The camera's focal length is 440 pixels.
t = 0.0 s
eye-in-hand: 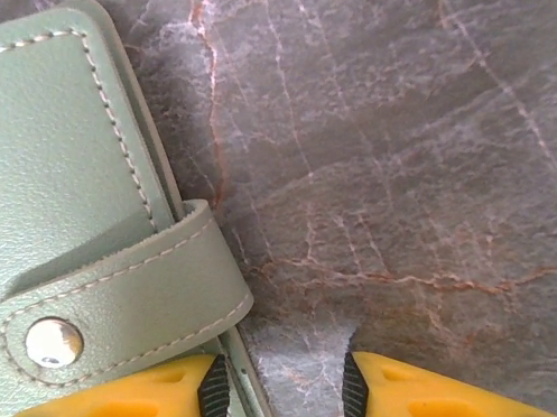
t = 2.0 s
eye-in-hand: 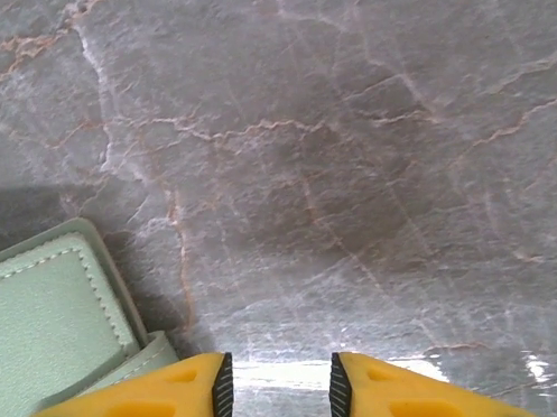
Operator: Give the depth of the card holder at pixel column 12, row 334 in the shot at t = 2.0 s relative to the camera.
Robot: 0.111 m
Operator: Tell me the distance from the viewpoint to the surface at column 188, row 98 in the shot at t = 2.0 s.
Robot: 0.116 m
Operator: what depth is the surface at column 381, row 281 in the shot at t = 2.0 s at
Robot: 0.117 m
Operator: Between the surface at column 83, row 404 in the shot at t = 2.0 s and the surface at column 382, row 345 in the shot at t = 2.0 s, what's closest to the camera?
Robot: the surface at column 83, row 404 in the shot at t = 2.0 s
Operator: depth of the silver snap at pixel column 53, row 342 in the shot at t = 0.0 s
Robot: 0.086 m
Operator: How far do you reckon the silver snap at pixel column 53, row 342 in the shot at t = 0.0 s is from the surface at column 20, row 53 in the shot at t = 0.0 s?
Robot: 0.055 m
